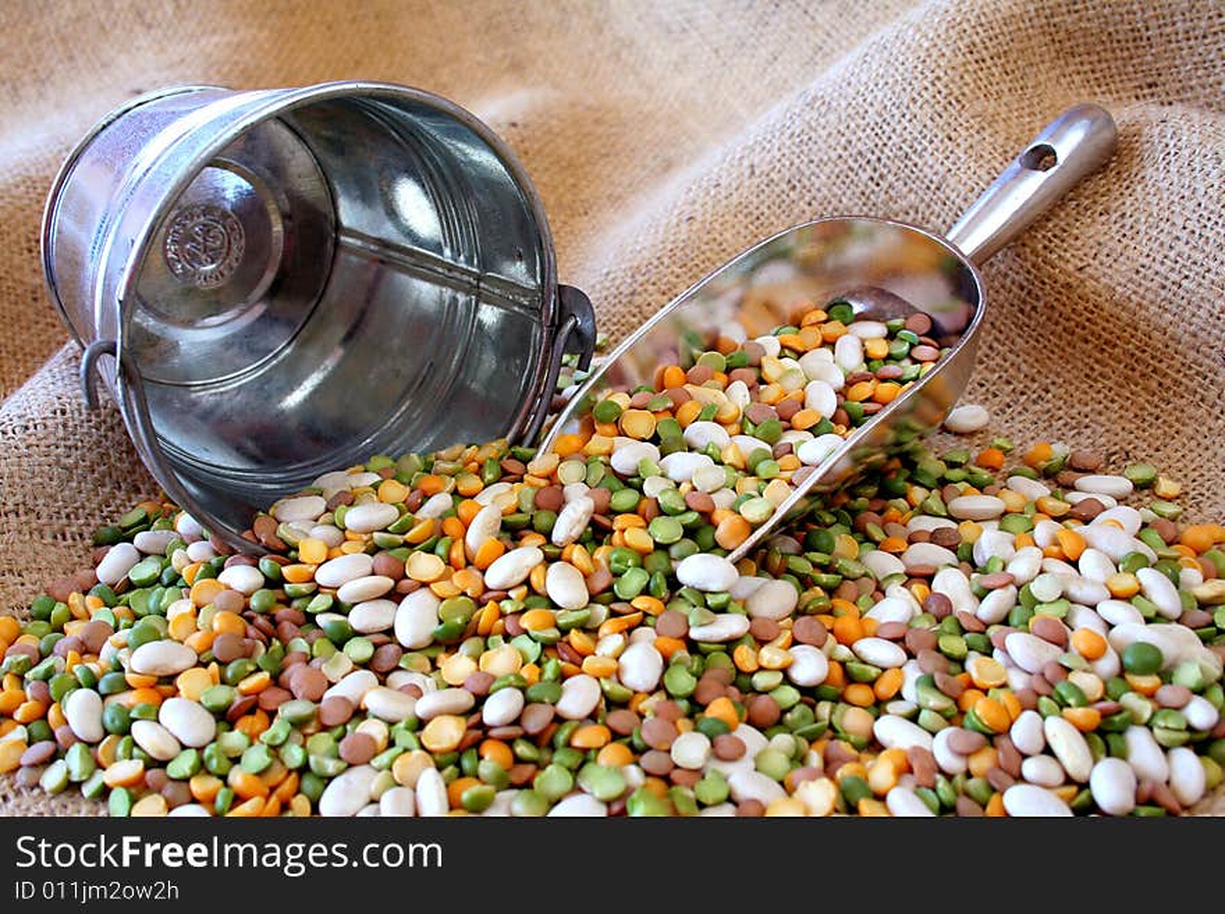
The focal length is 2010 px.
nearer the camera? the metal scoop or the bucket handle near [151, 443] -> The bucket handle is nearer the lens.
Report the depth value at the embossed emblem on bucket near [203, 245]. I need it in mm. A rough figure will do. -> The embossed emblem on bucket near [203, 245] sits about 468mm away.
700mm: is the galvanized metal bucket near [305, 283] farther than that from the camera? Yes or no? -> No
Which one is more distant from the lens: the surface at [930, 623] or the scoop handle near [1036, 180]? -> The scoop handle near [1036, 180].
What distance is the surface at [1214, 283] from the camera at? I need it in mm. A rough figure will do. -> That's 463mm.
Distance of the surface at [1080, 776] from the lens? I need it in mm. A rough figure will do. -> 378mm.
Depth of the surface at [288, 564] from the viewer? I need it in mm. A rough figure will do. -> Depth: 430mm.
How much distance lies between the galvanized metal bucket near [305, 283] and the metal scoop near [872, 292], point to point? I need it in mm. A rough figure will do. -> Roughly 136mm in a straight line.
